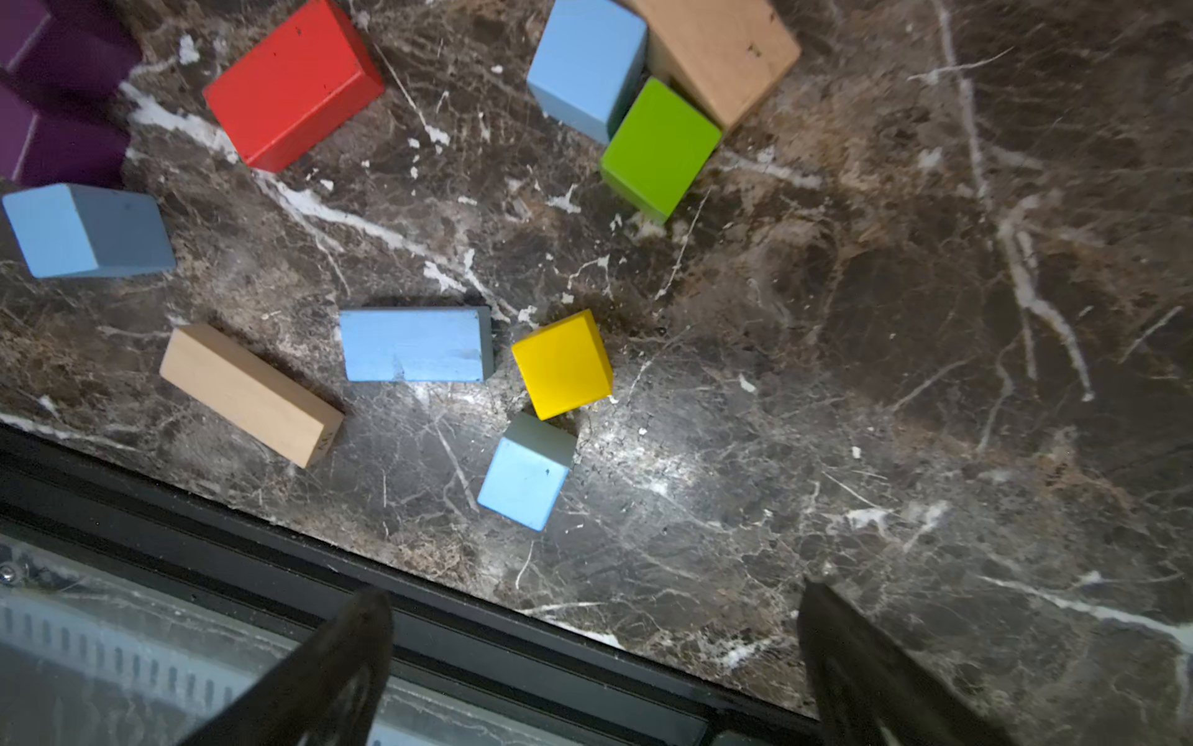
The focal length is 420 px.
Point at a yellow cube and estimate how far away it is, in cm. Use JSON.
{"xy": [561, 355], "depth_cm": 15.5}
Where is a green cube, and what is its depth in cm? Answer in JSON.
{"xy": [665, 141], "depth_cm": 13.7}
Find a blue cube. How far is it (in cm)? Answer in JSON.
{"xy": [590, 58], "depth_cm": 13.4}
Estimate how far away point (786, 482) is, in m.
0.191
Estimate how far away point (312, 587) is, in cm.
22.0
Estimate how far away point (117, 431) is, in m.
0.211
